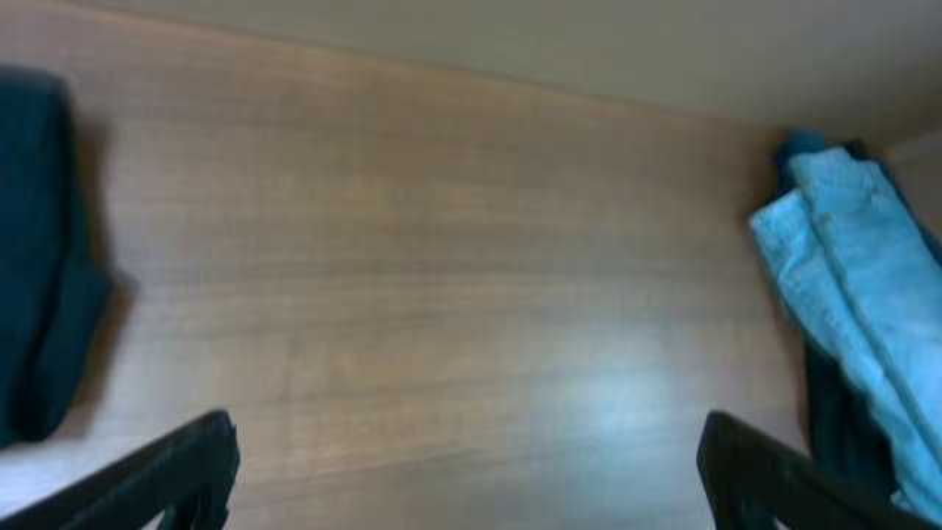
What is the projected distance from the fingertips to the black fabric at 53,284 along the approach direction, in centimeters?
The black fabric at 53,284: 18.8 centimeters.
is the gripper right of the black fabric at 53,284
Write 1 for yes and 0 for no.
1
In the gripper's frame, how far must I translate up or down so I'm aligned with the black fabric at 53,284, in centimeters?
The gripper should go 6.8 centimeters down.
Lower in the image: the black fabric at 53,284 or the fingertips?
The fingertips are lower in the image.
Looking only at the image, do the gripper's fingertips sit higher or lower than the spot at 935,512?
The gripper's fingertips are higher in the image.
